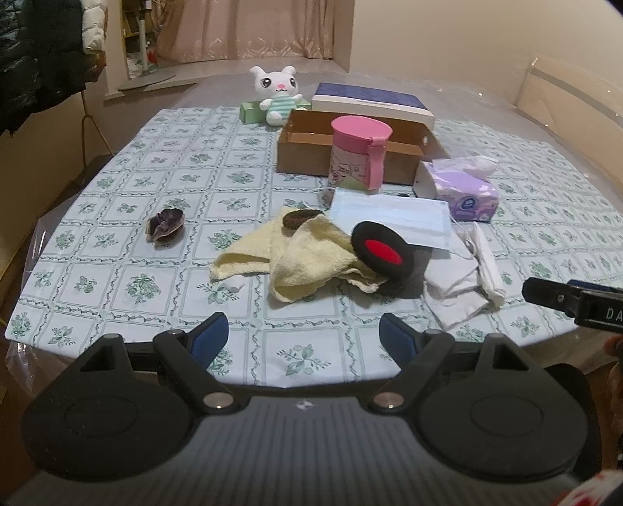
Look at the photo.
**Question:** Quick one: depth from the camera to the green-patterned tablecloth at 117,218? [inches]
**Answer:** It's about 16.7 in away.

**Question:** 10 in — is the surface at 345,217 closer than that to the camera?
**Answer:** No

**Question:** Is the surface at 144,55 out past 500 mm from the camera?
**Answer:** Yes

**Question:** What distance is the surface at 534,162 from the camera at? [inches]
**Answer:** The camera is 28.0 in from the surface at 534,162.

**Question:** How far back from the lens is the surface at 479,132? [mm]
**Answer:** The depth is 819 mm.

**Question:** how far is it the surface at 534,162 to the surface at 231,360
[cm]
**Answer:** About 102.5 cm apart.

